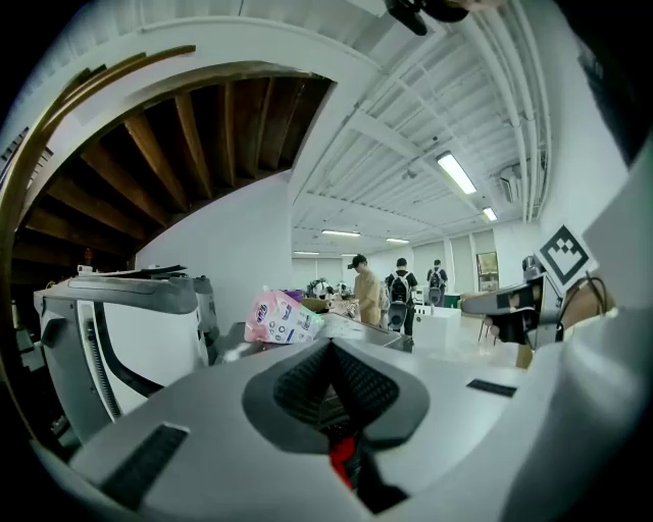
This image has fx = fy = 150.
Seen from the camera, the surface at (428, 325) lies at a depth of 245 cm.
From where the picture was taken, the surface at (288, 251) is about 189 cm away.
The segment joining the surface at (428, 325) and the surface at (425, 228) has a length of 316 cm.
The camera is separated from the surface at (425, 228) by 429 cm.
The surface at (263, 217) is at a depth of 171 cm.
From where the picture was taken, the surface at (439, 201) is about 270 cm away.
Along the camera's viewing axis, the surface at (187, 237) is 126 cm out.
